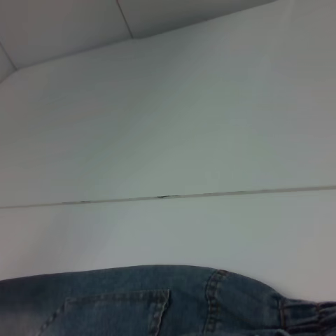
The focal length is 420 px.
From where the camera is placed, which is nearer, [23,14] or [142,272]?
[142,272]

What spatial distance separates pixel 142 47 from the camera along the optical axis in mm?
964

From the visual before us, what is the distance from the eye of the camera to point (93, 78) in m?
0.917

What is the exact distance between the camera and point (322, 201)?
1.263ft

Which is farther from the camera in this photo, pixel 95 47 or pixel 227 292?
pixel 95 47

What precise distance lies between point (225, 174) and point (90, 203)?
17.1 centimetres

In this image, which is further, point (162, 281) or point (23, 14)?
point (23, 14)

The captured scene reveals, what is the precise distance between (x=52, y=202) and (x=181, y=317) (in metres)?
0.299

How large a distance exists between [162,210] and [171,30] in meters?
0.636

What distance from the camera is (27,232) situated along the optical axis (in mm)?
525

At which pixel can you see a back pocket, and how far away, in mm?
[113, 311], 340 mm

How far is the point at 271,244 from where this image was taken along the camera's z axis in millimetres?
366

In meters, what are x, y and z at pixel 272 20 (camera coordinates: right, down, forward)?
(0.194, -0.274, 0.795)

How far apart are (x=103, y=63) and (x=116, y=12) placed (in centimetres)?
13.3

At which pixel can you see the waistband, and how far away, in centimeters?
(313, 313), 28.5 centimeters

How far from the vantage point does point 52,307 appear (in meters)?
0.374

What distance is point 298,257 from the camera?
0.345 meters

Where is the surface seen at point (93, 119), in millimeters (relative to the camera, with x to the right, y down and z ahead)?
(-128, -84, 734)

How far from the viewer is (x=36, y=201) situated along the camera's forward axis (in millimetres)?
578
